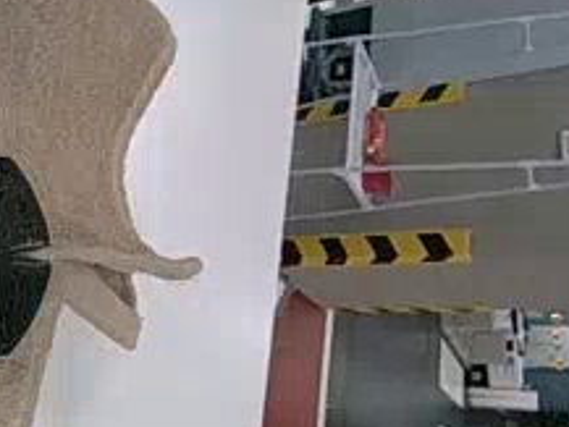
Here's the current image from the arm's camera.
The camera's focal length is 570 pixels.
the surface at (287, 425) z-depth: 2.6m.
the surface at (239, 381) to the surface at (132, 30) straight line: 0.3m.
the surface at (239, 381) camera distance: 0.4m.
